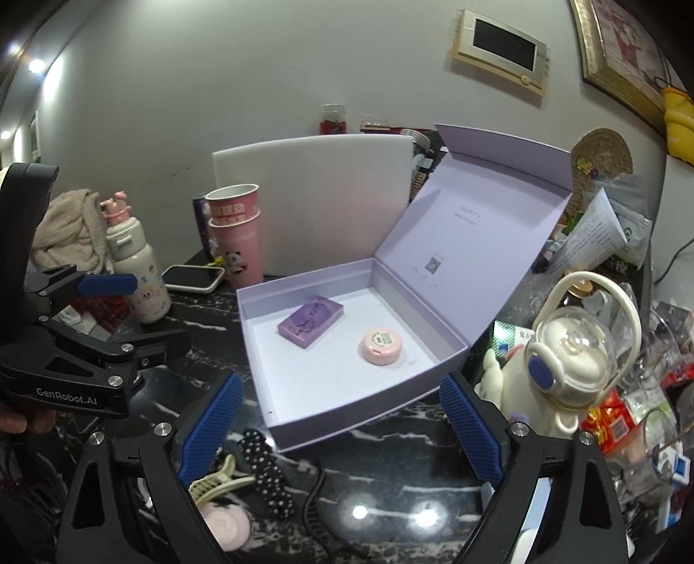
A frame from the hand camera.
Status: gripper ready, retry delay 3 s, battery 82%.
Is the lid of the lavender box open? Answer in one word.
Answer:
Yes
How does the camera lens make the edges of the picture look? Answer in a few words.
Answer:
Curved, with dark corners
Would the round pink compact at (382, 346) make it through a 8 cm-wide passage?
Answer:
yep
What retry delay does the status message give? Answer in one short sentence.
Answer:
The retry delay is 3 s.
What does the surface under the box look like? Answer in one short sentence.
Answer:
It is a shiny black surface with white marble-like veins.
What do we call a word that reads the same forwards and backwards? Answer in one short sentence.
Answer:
It is called a palindrome.
